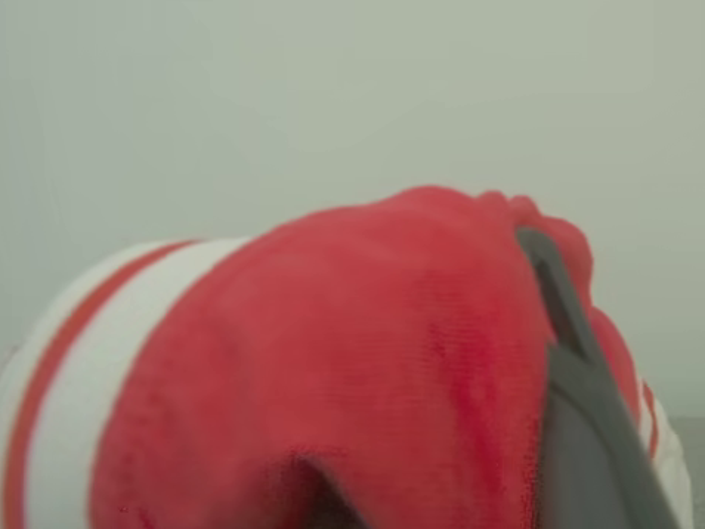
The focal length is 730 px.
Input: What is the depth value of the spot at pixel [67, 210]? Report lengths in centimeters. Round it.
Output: Estimated at 70 cm.
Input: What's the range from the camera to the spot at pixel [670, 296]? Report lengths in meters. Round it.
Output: About 0.56 m.
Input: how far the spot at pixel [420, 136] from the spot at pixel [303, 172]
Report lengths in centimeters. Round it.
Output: My estimate is 11 cm.
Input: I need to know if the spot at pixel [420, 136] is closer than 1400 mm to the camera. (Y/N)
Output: Y
